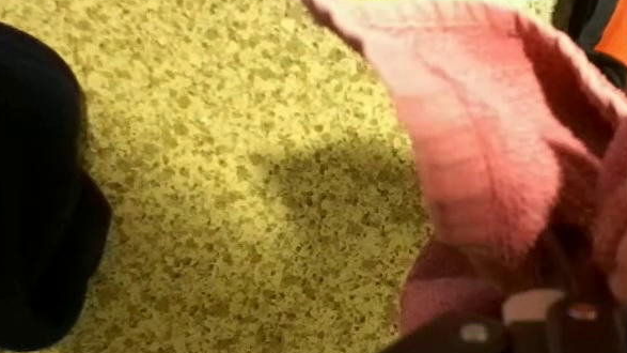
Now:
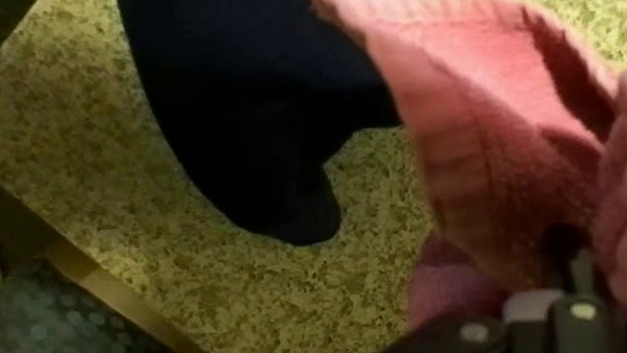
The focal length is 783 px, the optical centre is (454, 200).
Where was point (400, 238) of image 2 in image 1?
out of view
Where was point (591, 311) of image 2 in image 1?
on the gripper
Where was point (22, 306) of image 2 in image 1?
out of view
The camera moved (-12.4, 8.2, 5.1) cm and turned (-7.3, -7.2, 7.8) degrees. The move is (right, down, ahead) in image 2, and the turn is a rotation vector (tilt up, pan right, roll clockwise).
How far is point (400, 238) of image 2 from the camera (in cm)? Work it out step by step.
In image 1: out of view, so can't triangulate
Depth ≈ 44.4 cm
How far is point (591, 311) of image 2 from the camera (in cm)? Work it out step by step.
In image 1: it moves with the camera, so can't triangulate
Depth ≈ 12.8 cm
